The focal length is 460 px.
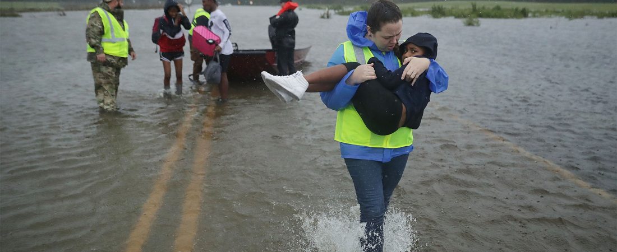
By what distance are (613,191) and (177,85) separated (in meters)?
7.69

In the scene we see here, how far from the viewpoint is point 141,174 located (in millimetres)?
5180

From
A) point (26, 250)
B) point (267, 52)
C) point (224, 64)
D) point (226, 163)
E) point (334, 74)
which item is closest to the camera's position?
point (334, 74)

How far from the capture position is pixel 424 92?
286cm

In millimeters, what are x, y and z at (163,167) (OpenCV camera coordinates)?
(-1711, 487, 5426)

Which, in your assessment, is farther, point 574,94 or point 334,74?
point 574,94

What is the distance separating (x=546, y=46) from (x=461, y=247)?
19.1 m

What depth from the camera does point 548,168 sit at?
224 inches

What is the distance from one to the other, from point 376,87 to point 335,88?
0.83 ft

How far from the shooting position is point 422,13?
59.0m

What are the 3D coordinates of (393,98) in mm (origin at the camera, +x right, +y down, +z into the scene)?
(501, -161, 2713)

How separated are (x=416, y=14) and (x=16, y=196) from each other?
5364 cm

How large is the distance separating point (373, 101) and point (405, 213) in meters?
2.00

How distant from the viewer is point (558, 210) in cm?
451

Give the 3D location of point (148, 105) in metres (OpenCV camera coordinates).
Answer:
(-3.00, -0.38, 8.62)

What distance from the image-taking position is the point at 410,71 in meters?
2.68

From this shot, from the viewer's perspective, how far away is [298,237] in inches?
152

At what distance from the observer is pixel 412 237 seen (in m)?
3.91

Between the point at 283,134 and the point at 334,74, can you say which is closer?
the point at 334,74

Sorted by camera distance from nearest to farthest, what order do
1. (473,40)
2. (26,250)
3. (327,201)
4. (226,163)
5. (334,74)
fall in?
(334,74)
(26,250)
(327,201)
(226,163)
(473,40)

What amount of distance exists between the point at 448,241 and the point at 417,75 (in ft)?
5.95

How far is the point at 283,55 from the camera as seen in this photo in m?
10.9

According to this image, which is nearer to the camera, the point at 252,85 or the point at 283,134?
the point at 283,134
